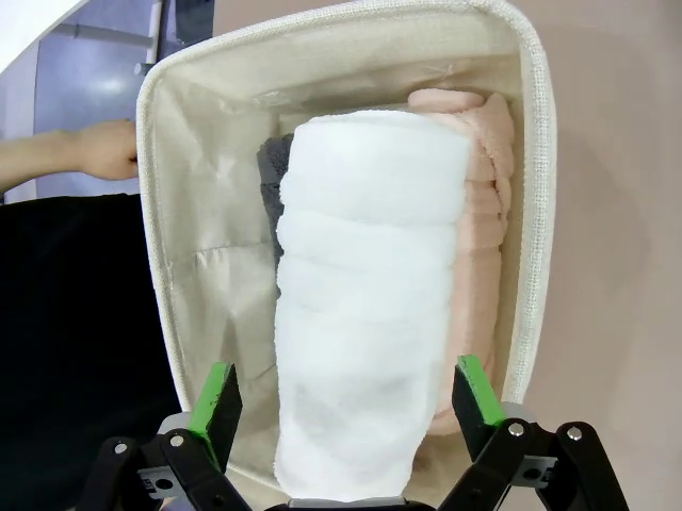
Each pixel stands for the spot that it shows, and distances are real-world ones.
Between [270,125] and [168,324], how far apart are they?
16.9 cm

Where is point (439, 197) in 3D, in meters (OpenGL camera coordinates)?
(0.037, 0.024, -0.138)

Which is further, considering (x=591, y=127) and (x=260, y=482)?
(x=260, y=482)

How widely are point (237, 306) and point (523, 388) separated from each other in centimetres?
22.7

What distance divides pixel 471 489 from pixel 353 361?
0.08m

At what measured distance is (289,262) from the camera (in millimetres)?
154

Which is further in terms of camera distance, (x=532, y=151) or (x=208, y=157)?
(x=208, y=157)

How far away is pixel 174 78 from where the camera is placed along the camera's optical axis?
0.20 meters

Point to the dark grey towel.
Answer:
(273,176)

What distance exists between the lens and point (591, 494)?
64 mm

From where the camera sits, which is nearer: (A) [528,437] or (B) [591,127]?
(A) [528,437]

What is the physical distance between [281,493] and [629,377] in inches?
10.73

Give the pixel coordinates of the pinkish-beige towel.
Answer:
[482, 213]

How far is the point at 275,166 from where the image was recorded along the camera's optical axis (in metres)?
0.23

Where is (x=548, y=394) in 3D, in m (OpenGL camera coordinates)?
(0.161, -0.103, -0.258)

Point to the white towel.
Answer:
(368, 309)

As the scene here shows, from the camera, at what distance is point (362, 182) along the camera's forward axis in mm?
132

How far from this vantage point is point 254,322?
0.32 meters

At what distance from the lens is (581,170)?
0.22 metres

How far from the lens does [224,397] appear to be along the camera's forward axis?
11.6 centimetres
